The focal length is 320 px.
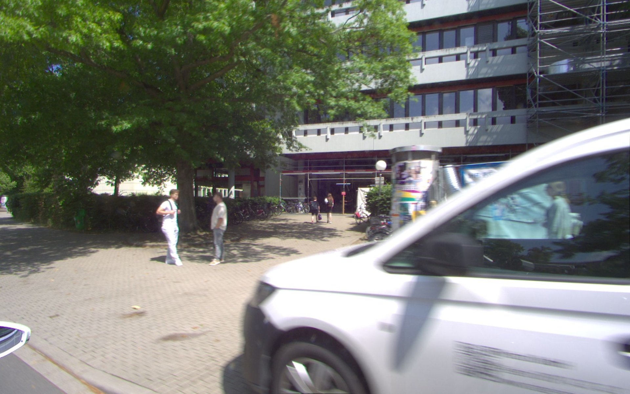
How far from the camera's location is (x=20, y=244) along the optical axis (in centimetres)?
1073

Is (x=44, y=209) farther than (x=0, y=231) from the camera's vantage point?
Yes

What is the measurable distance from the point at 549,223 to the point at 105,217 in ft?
60.6

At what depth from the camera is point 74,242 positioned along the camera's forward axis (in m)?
11.2

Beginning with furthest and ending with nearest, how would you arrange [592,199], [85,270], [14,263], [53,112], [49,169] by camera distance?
1. [49,169]
2. [53,112]
3. [14,263]
4. [85,270]
5. [592,199]

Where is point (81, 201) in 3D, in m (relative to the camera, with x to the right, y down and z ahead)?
(-11.77, -0.08, 16.24)

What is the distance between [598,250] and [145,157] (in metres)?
11.6

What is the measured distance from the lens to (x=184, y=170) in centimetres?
1185

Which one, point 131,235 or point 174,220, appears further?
point 131,235

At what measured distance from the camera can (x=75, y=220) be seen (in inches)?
665

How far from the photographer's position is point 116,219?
16.2 m

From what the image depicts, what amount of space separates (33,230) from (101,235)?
549 centimetres

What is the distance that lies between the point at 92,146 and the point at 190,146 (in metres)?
3.83

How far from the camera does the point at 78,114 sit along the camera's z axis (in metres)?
9.20

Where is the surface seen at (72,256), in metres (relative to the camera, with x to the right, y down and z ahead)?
(-6.50, 1.39, 8.60)

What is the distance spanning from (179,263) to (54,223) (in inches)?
628

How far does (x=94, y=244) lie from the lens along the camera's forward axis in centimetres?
1064

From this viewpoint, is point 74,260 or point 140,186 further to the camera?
point 140,186

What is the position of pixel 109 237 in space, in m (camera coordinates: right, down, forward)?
(-8.00, 1.29, 12.52)

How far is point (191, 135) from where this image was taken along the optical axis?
41.1ft

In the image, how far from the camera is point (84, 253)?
900cm

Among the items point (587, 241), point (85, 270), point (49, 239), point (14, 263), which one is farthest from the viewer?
point (49, 239)

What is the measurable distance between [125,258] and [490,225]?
9.03 metres
